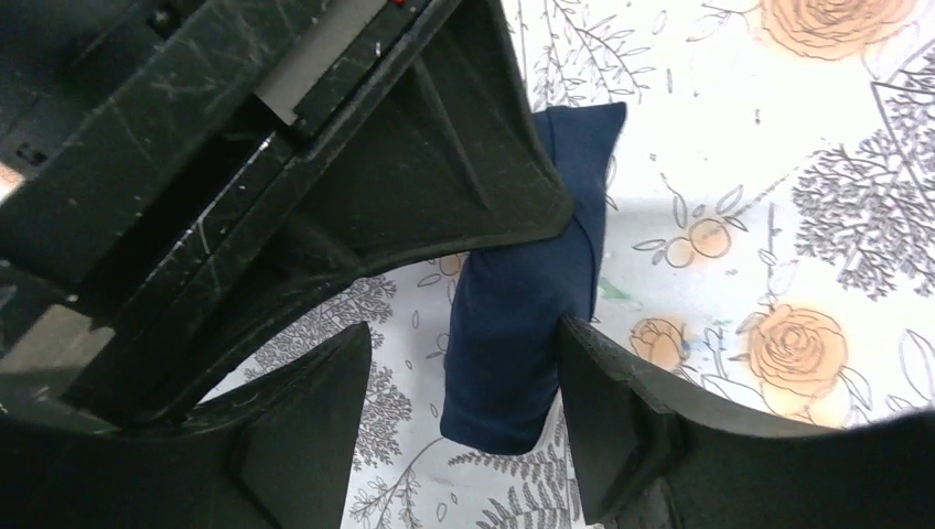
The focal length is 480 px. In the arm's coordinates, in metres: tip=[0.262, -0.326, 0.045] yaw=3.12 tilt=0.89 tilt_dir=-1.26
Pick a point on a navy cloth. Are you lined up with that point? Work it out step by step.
Navy cloth: at (527, 283)
Going straight down, the gripper lands at: (462, 329)
Gap right in the image: about 0.022 m
Gap up in the image: about 0.015 m
Image right, in the arm's axes = (cos(yaw), sin(yaw)) = (cos(3.12), sin(3.12)) = (-1.000, 0.022)
Image up, in the arm's axes = (-sin(yaw), cos(yaw)) = (-0.022, -1.000)
Move = gap right * image right + gap up * image up = 0.022 * (-1.000, 0.022) + 0.015 * (-0.022, -1.000) = (-0.022, -0.015) m
New position = tip + move = (0.262, -0.326) + (-0.022, -0.015) = (0.240, -0.341) m
Length of the move = sqrt((-0.022)^2 + (-0.015)^2) = 0.027 m
Lined up (within 0.02 m)? 0.027 >= 0.02, so no
